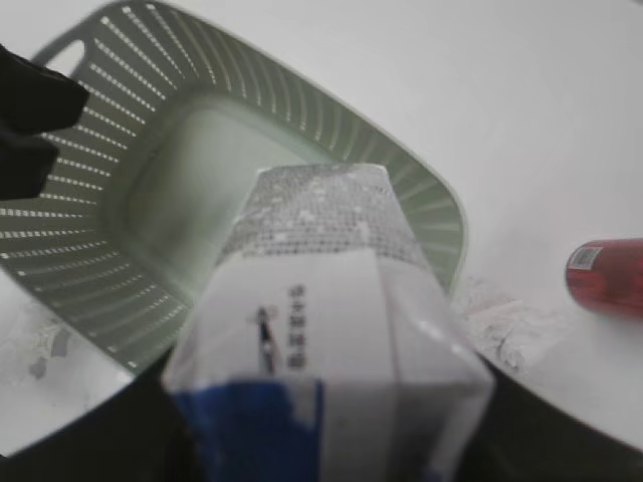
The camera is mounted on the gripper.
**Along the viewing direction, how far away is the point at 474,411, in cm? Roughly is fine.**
7 centimeters

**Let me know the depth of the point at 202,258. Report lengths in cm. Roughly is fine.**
38 centimeters

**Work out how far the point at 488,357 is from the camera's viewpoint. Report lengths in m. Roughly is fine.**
0.36 meters

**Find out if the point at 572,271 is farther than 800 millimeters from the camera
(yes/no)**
No

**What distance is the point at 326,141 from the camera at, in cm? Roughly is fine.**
37 centimeters

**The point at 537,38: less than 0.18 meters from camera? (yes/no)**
No

